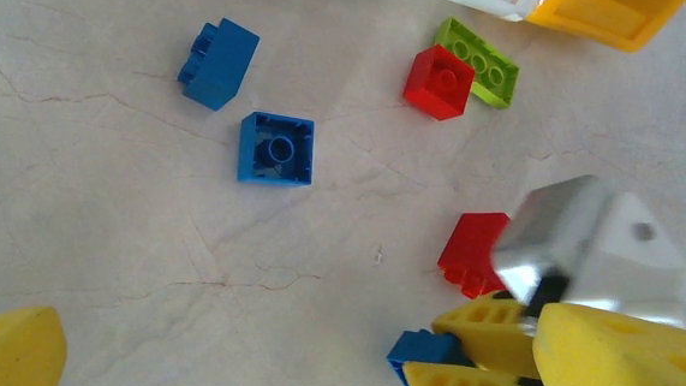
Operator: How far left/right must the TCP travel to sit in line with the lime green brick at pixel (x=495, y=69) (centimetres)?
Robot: Probably 13.1 cm right.
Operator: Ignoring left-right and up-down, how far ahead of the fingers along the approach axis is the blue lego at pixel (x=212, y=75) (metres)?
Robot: 0.130 m more.
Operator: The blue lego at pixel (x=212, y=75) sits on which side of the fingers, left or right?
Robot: For the blue lego at pixel (x=212, y=75), it's left.
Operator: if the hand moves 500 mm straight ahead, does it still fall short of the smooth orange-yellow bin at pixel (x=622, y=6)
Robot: No
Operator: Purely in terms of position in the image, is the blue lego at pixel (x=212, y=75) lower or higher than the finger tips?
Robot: In the image, the blue lego at pixel (x=212, y=75) appears higher than the finger tips.
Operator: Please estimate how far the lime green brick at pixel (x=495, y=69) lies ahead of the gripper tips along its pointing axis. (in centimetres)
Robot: 23.2 cm along the approach axis.
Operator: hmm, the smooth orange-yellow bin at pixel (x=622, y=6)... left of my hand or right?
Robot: Easy: right.
